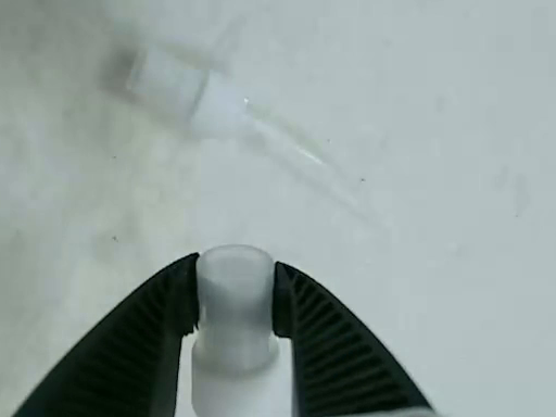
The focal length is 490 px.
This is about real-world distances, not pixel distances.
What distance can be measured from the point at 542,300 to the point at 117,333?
264 mm

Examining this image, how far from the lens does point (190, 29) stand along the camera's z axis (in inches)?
7.47

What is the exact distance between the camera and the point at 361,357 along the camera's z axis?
0.099 m

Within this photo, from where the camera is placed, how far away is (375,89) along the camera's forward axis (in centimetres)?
22.2

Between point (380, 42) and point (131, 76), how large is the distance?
107mm

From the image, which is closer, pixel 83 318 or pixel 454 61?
pixel 83 318

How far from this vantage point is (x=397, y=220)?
0.240 metres

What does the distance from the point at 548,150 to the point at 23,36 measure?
0.251m

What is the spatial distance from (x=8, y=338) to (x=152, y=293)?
111 millimetres

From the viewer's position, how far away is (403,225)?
0.793ft

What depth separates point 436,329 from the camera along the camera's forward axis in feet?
0.862

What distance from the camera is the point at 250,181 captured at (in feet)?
0.691

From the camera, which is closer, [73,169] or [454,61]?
[73,169]

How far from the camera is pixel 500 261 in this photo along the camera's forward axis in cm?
26.8

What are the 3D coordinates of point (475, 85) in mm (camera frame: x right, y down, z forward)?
(94, -59, 239)

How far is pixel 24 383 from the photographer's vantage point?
0.195 metres

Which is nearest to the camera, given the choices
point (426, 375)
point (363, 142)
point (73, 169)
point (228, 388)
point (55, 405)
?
point (55, 405)

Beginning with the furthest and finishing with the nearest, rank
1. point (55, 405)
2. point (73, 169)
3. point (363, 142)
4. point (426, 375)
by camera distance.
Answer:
1. point (426, 375)
2. point (363, 142)
3. point (73, 169)
4. point (55, 405)

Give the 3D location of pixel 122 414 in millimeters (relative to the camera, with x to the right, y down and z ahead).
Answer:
(-27, 36, 83)

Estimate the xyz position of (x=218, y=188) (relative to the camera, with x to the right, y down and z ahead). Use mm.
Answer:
(-25, -8, 206)

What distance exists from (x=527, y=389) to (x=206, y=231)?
0.741 feet

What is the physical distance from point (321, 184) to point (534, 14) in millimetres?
133

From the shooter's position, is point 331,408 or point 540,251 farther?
point 540,251
